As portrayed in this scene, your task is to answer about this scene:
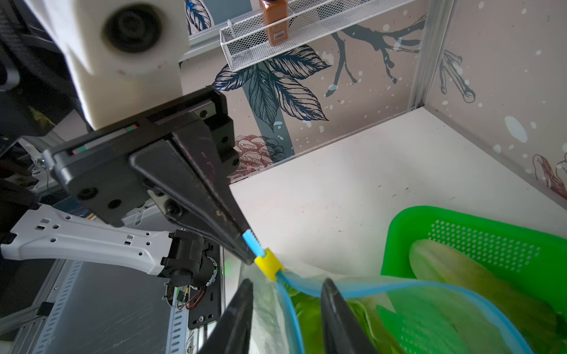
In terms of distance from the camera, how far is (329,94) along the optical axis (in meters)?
0.61

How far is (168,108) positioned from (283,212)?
1.462 feet

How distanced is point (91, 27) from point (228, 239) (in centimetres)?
9.3

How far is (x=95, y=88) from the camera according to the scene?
8.8cm

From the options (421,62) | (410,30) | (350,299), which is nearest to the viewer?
(350,299)

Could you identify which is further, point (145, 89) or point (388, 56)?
point (388, 56)

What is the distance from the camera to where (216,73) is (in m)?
0.50

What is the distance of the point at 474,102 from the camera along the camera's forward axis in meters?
0.53

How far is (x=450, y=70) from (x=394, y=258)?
1.817ft

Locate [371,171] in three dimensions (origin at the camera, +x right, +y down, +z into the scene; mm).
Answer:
(239, -9, 549)

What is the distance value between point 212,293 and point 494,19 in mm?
850

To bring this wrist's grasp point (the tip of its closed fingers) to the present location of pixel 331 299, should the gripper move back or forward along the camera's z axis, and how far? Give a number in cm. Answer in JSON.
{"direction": "back", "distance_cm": 1.7}

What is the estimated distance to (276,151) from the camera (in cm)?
70.7

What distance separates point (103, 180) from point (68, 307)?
0.74 m

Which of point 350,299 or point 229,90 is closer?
point 350,299

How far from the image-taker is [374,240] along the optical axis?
44.0cm

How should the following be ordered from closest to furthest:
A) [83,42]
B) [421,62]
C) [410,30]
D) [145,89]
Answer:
[83,42] → [145,89] → [410,30] → [421,62]

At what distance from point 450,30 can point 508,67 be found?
0.17 meters

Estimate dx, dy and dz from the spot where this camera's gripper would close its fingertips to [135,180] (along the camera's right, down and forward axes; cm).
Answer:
(-8.9, -4.7, 2.3)

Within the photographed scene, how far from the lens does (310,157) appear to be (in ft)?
2.11

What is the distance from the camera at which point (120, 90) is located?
0.10 meters

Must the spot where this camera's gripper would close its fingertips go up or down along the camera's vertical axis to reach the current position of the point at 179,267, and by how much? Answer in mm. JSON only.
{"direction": "down", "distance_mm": 111}

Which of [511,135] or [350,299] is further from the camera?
[511,135]

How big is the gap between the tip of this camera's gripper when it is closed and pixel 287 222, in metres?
0.43

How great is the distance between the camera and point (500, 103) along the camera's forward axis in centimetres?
47.8

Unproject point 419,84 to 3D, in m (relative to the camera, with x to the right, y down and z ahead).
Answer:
(0.439, -0.274, 0.646)

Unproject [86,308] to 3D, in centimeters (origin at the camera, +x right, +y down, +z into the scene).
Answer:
(-52.2, 32.8, 52.3)
